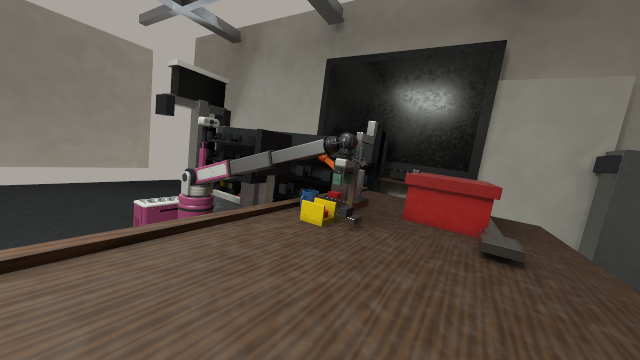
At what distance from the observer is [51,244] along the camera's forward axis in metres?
0.532

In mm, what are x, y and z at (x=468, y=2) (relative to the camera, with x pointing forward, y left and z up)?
(2695, -1751, 2093)

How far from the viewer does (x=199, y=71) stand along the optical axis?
7.705 feet

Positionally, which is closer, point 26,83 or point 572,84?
point 572,84

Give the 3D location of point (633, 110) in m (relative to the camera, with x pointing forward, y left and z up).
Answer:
(2.088, -2.865, 0.635)

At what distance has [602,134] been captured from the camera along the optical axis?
2104 mm

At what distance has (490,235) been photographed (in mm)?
970

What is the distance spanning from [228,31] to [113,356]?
17.421 ft

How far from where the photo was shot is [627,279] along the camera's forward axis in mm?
1882

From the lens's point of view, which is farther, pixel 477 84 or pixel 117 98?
pixel 117 98

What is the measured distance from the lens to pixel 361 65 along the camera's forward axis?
321.0cm

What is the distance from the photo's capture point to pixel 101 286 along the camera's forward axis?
460 mm

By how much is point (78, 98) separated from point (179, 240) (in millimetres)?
7724

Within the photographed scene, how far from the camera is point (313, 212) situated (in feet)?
3.358

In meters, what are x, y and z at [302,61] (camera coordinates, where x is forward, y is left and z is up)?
(3.930, 0.301, 2.038)

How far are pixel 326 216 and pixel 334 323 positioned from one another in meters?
0.624

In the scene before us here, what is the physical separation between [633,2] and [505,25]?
2.998 ft

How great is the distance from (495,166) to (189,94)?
3345 millimetres

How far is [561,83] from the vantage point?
7.313 feet

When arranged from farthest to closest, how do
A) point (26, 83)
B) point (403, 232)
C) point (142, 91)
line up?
point (142, 91)
point (26, 83)
point (403, 232)

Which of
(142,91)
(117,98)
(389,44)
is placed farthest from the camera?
(142,91)

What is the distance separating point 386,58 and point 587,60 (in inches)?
76.91

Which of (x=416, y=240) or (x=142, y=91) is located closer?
(x=416, y=240)
